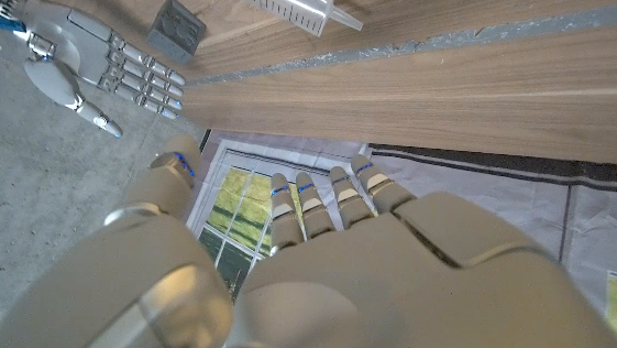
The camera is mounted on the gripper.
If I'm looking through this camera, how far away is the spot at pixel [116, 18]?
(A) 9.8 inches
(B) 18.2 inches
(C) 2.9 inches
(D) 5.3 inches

(B) 18.2 inches

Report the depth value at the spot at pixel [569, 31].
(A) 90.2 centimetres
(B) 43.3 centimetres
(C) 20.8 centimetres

(C) 20.8 centimetres

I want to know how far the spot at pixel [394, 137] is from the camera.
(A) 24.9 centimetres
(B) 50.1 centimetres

(B) 50.1 centimetres

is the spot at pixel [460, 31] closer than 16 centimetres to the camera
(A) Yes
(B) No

(B) No

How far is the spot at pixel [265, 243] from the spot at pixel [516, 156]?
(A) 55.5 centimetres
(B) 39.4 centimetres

(A) 55.5 centimetres

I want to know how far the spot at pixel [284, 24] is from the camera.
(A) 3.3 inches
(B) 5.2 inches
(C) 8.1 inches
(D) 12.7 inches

(D) 12.7 inches

